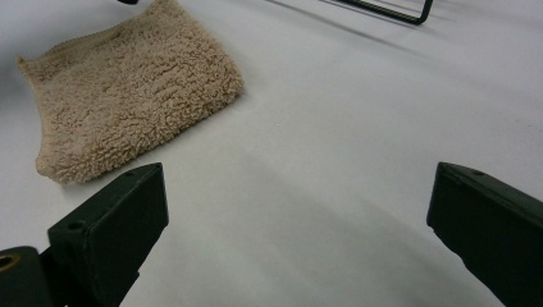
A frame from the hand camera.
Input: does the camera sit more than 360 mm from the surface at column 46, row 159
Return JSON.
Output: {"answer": false}
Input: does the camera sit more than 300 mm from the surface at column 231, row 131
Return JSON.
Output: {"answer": false}
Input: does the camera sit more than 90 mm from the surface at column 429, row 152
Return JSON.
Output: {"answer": true}
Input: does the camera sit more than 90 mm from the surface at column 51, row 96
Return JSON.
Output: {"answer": true}
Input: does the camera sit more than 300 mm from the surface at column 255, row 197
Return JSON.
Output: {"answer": false}
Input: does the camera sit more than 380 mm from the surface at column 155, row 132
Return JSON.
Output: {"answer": false}
